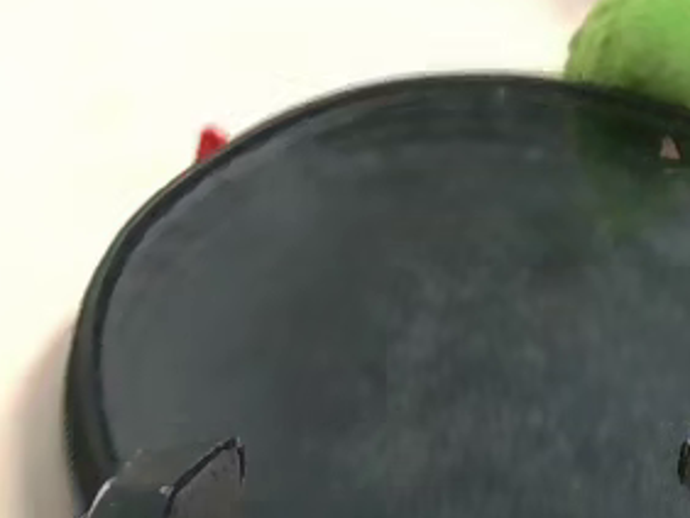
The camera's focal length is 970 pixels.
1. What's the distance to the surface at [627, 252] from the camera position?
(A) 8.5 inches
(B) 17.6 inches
A
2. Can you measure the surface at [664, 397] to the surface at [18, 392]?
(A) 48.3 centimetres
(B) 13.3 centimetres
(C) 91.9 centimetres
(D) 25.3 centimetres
B
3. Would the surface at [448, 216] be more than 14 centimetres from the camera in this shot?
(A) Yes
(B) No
A
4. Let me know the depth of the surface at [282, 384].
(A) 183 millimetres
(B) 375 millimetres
A
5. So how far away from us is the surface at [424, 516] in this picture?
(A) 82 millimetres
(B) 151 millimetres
B
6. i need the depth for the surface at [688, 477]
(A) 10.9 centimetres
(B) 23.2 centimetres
A
